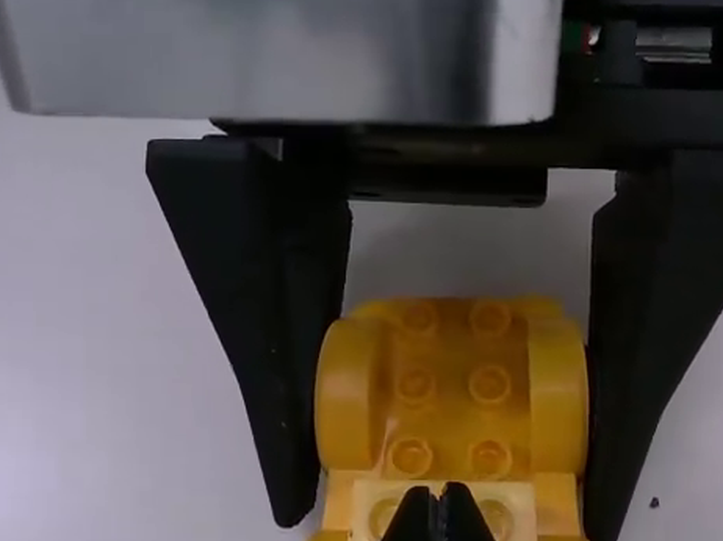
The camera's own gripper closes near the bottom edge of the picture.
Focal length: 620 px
The TCP reaches the yellow studded taxi at [449, 385] after a tool-frame translation of 0.2cm to the right, 0.3cm up and 3.3cm forward.
